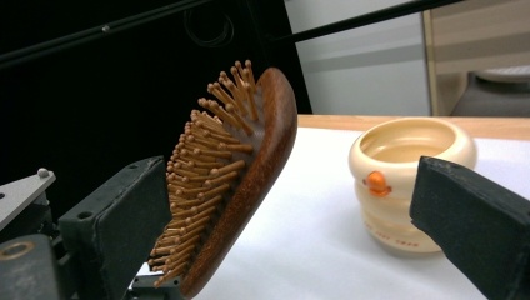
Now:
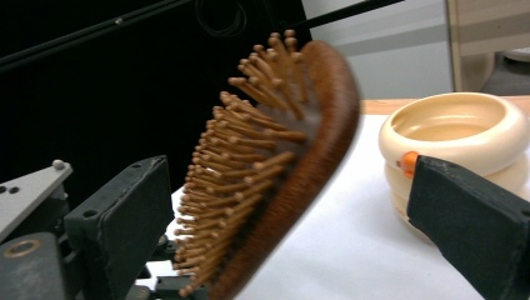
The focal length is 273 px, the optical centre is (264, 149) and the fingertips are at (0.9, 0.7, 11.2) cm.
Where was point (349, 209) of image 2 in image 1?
[323, 221]
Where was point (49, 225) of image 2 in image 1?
[32, 230]
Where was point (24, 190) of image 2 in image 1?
[10, 196]
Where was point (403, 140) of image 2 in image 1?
[368, 160]
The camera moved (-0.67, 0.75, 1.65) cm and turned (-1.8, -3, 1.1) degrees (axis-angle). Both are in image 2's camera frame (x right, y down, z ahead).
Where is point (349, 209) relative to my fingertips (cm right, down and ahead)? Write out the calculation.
In image 1: (323, 221)
Lens distortion: small
Corrected for the turn = (323, 221) rotated by (1.8, 3, -1.1) degrees = (339, 211)
Disparity in x = 339 - 349 = -10 px
Pixels from centre = 339 - 264 = 75 px
Depth = (focal length · move right - pixels from centre · move ahead) / disparity = (273 · (-0.67) - 75 · 1.65) / (-10) = (-182.91 - 123.75) / (-10) = -306.66 / (-10) = 30.7 cm
Right of the camera ≈ 9.7 cm
Down from the camera ≈ 6.8 cm
From the fingertips = (right, down, depth) - fingertips = (9.7, 6.8, 30.7) - (0.9, 0.7, 11.2) = (8.8, 6.1, 19.5) cm
Between the fingers? no
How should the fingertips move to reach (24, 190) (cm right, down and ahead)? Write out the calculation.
In image 1: (10, 196)
Lens distortion: small
Corrected for the turn = (10, 196) rotated by (1.8, 3, -1.1) degrees = (37, 190)
Disparity in x = 37 - 24 = 13 px
Pixels from centre = 37 - 264 = -227 px
Depth = (focal length · move right - pixels from centre · move ahead) / disparity = (273 · (-0.67) - (-227) · 1.65) / 13 = (-182.91 - (-374.55)) / 13 = 191.64 / 13 = 14.7 cm
Right of the camera ≈ -13.1 cm
Down from the camera ≈ 2.2 cm
From the fingertips = (right, down, depth) - fingertips = (-13.1, 2.2, 14.7) - (0.9, 0.7, 11.2) = (-14.0, 1.5, 3.5) cm
Between the fingers? no
